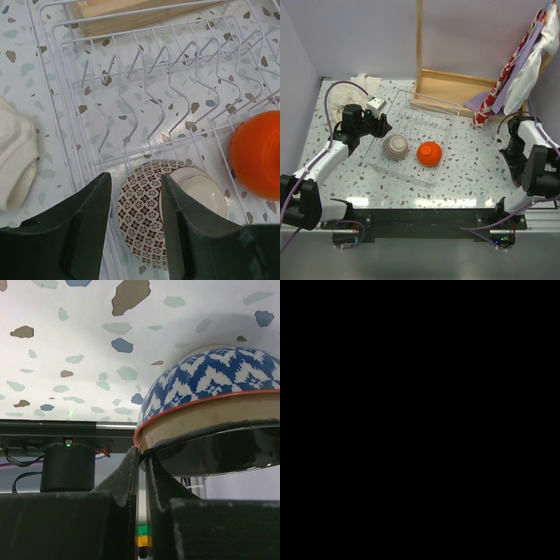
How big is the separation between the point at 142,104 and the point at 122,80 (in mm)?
46

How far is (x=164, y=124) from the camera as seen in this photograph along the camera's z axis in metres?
0.318

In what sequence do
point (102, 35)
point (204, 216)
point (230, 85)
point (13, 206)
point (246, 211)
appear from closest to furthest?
point (204, 216) → point (13, 206) → point (246, 211) → point (102, 35) → point (230, 85)

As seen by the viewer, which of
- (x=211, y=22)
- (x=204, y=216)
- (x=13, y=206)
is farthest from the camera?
(x=211, y=22)

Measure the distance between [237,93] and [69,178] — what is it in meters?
0.273

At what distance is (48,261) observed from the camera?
0.179ft

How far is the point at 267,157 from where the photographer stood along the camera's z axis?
237mm

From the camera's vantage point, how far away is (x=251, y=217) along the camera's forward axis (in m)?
0.295

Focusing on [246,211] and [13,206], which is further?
[246,211]

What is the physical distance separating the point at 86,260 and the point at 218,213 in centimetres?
15.0

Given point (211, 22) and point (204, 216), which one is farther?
point (211, 22)

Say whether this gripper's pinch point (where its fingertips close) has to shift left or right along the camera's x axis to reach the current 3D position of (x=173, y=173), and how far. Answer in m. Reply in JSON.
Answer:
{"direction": "right", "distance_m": 0.033}

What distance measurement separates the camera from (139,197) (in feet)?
0.677

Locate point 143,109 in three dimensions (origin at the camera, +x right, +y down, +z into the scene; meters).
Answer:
(0.005, -0.043, 0.320)

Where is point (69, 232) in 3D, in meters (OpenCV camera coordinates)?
(-0.021, 0.027, 0.067)

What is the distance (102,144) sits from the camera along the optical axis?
0.976 feet

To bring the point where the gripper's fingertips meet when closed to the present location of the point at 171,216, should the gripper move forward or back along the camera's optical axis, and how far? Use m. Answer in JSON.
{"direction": "back", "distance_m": 0.058}

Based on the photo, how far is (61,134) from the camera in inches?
11.70

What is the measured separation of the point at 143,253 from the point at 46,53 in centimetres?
29.1

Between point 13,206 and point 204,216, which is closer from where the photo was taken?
point 204,216

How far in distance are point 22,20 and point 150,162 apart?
11.29 inches

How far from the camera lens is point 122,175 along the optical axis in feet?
0.959

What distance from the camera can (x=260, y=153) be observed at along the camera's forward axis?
24.2 centimetres

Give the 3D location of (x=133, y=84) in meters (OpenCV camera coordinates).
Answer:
(-0.010, -0.079, 0.328)

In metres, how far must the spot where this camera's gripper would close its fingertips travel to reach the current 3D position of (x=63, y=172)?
0.167

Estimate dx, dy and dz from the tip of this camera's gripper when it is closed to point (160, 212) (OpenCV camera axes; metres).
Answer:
(0.020, 0.036, 0.043)

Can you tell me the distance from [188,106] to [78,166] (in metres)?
0.173
